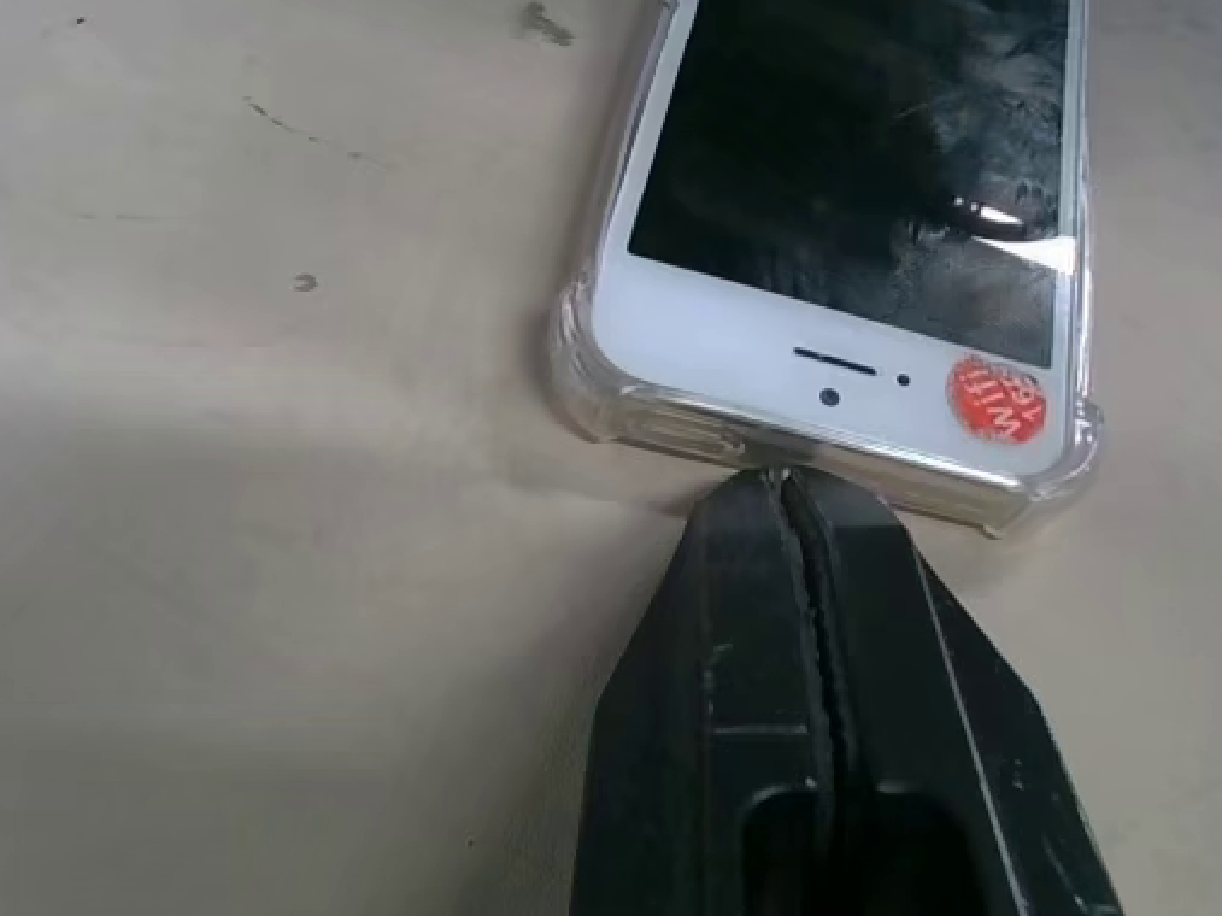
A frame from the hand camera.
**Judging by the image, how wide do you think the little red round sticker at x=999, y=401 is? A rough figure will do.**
1 cm.

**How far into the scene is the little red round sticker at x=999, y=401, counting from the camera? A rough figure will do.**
10 cm.

